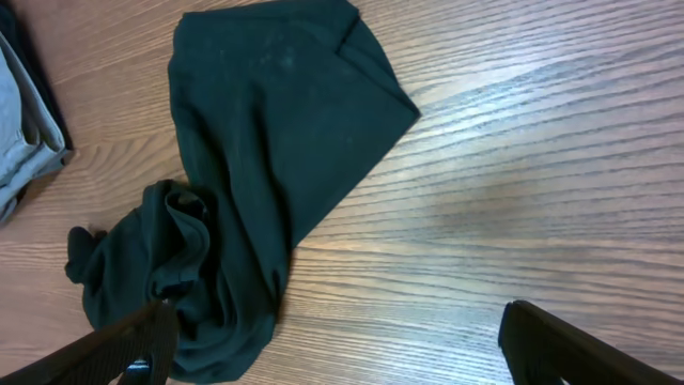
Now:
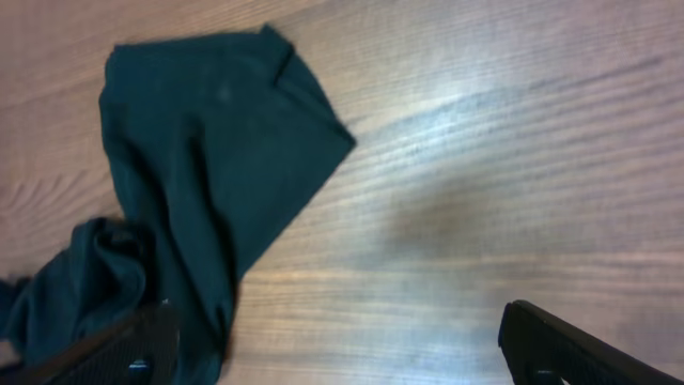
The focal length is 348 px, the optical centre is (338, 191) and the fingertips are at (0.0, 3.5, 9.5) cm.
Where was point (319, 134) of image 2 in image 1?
[381, 103]
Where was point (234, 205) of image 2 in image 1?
[292, 174]
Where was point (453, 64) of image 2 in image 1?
[534, 29]
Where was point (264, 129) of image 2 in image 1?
[326, 98]
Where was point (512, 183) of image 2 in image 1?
[588, 161]
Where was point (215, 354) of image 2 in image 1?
[270, 314]
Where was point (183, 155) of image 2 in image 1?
[245, 123]
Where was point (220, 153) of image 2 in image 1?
[281, 121]
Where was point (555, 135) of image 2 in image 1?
[647, 108]
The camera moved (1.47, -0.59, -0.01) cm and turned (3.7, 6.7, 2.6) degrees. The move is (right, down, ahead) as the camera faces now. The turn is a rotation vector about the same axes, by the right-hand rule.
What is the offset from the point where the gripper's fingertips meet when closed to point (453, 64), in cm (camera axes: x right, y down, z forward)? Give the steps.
Same point in image 1: (534, 29)
Lens distortion: small
With the camera's turn undone = (534, 29) rotated by (-3.7, -6.7, -2.6) degrees = (473, 56)
Parallax in x = 473 - 453 = 20 px
Pixels from centre = 473 - 338 = 135 px
Depth = (focal length * move right - pixels from centre * move ahead) / parallax = (348 * 1.47 - 135 * (-0.01)) / 20 = (511.56 - (-1.35)) / 20 = 512.91 / 20 = 25.6 cm
Right of the camera = (x - centre x) * depth / focal length = (453 - 338) * 25.6 / 348 = 8.5 cm
Down from the camera = (y - centre y) * depth / focal length = (64 - 191) * 25.6 / 348 = -9.3 cm
Offset = (right, down, depth) - fingertips = (8.5, -9.3, 25.6) - (0.0, 3.5, 9.5) = (8.5, -12.8, 16.1) cm
If I closed now, would that point be between the fingertips? no
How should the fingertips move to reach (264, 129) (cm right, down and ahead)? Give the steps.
Same point in image 1: (326, 98)
Lens distortion: small
With the camera's turn undone = (326, 98) rotated by (-3.7, -6.7, -2.6) degrees = (282, 122)
Parallax in x = 282 - 264 = 18 px
Pixels from centre = 282 - 338 = -56 px
Depth = (focal length * move right - pixels from centre * move ahead) / parallax = (348 * 1.47 - (-56) * (-0.01)) / 18 = (511.56 - 0.56) / 18 = 511 / 18 = 28.4 cm
Right of the camera = (x - centre x) * depth / focal length = (264 - 338) * 28.4 / 348 = -6.0 cm
Down from the camera = (y - centre y) * depth / focal length = (129 - 191) * 28.4 / 348 = -5.1 cm
Offset = (right, down, depth) - fingertips = (-6.0, -5.1, 28.4) - (0.0, 3.5, 9.5) = (-6.0, -8.6, 18.9) cm
If I closed now, would that point be between the fingertips? no
